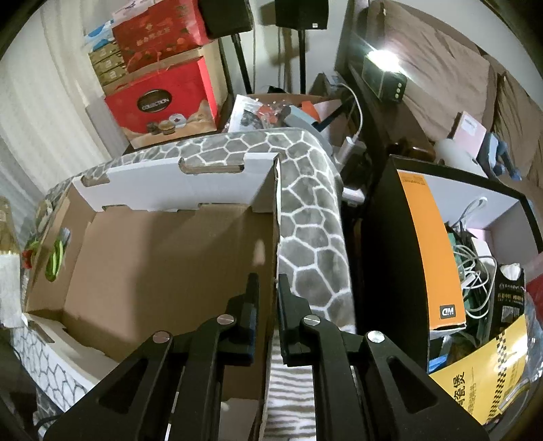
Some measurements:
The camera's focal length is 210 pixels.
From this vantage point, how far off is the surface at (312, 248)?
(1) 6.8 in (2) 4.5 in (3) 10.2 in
(1) 6.8 in
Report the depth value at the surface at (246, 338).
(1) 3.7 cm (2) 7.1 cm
(2) 7.1 cm
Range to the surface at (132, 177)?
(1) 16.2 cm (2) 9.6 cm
(1) 16.2 cm
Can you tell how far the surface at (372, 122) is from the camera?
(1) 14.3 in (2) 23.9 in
(1) 14.3 in
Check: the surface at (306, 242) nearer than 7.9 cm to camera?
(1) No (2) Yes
(1) No
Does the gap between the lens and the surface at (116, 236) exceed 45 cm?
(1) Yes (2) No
(2) No
